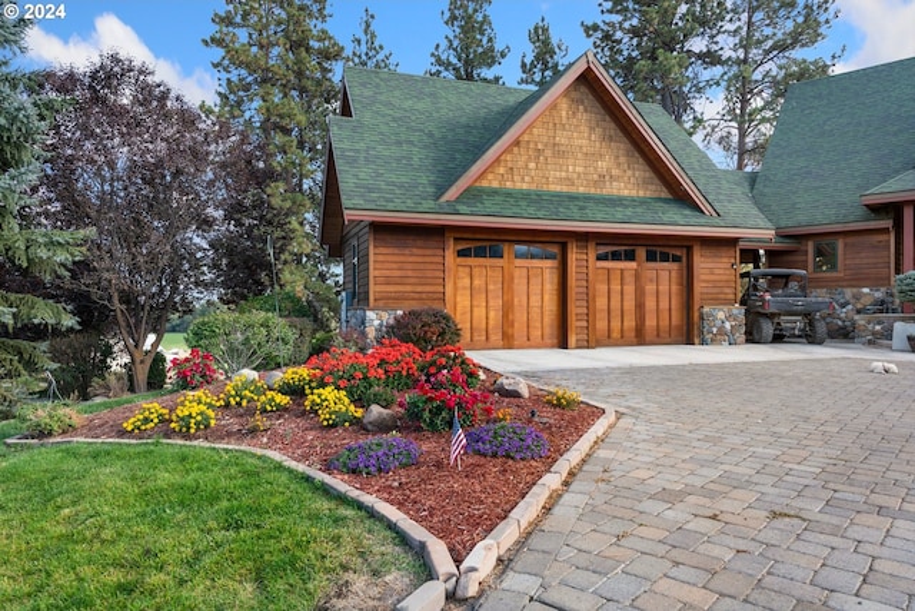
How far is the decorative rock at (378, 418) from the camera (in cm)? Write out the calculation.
Edges: (362, 419), (399, 418)
True span ≈ 33.3 cm
Span in pixels = √((399 − 362)² + (419 − 418)²) = 37 px
Focal length ≈ 570 px
Depth = focal length × true span ÷ span in pixels = 570 × 33.3 ÷ 37 = 513.0 cm
